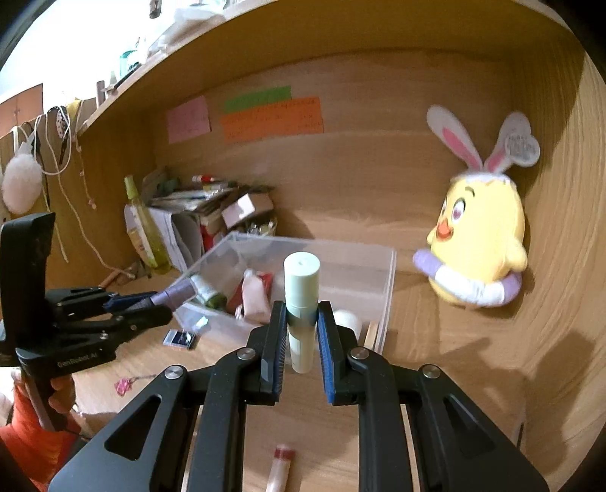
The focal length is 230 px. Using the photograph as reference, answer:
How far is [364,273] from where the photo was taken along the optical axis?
1.042 feet

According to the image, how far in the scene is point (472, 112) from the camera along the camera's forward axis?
0.23m

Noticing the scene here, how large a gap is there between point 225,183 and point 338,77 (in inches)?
11.80

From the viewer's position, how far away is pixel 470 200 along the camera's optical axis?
211 millimetres

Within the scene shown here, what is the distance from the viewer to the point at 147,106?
35.4 cm

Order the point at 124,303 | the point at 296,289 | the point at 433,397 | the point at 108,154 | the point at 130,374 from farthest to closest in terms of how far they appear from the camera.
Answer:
the point at 108,154
the point at 130,374
the point at 124,303
the point at 296,289
the point at 433,397

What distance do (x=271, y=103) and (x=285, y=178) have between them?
146 millimetres

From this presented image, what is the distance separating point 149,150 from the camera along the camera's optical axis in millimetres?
498

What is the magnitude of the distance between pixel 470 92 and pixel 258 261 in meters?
0.44

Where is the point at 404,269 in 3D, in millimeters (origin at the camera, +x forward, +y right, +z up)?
(360, 174, -30)

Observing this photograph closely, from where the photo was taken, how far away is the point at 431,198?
335 mm

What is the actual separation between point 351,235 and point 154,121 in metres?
0.57

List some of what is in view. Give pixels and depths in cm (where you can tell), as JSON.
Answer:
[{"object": "pale green tube", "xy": [300, 302], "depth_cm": 10.6}, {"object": "small tube", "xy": [280, 469]}, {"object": "purple bottle", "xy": [175, 295], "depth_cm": 18.7}, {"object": "pink trinket", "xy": [123, 385], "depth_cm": 21.3}]

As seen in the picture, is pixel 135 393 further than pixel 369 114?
No

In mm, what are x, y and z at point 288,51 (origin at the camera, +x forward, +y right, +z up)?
(228, -14, 269)

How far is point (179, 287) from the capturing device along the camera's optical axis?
0.20 meters

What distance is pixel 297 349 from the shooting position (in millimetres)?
121

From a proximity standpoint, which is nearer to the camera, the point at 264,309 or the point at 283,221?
the point at 264,309
